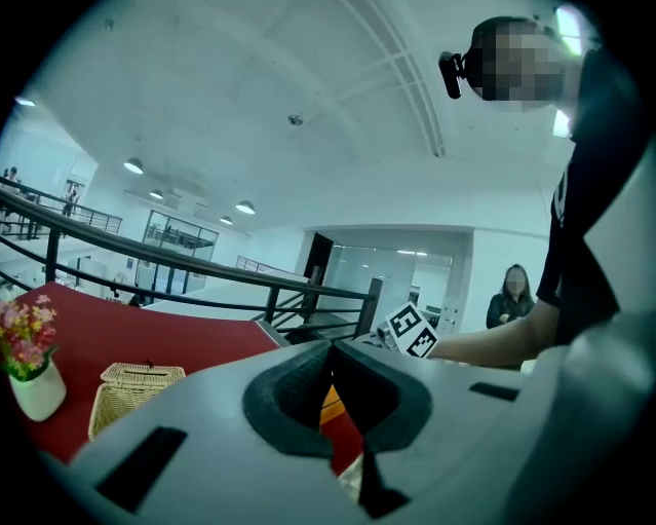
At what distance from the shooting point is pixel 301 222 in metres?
3.652

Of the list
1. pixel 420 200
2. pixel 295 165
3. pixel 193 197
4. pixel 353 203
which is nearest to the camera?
pixel 420 200

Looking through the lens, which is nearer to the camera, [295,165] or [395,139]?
[395,139]

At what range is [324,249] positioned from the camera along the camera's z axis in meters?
4.959

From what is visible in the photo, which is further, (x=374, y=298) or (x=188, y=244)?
(x=188, y=244)

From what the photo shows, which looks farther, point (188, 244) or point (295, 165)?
point (188, 244)

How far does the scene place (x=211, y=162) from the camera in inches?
137.74

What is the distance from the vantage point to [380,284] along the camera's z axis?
7.571 ft

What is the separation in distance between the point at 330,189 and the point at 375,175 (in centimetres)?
106.1

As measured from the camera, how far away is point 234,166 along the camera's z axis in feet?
12.021

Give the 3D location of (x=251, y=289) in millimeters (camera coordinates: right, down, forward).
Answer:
(-1180, 410, 2216)

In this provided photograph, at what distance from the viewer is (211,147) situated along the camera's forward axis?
114.24 inches

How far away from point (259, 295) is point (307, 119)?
312.8 centimetres

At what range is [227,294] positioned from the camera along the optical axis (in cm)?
202.5

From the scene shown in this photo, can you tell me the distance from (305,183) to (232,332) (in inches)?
161.63

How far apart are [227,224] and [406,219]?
6.182 m

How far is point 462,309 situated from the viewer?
58.52 inches

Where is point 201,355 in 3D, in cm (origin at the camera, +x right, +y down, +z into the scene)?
(-43.3, 32.0, 39.5)

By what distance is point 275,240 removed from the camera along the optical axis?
4861mm

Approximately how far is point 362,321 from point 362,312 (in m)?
0.126

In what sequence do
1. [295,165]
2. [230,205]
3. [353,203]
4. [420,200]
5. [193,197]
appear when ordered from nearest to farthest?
[420,200]
[353,203]
[295,165]
[193,197]
[230,205]

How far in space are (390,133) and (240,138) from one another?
10.310 ft

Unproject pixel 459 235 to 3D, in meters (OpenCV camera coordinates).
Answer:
(2.550, -0.521, 2.450)
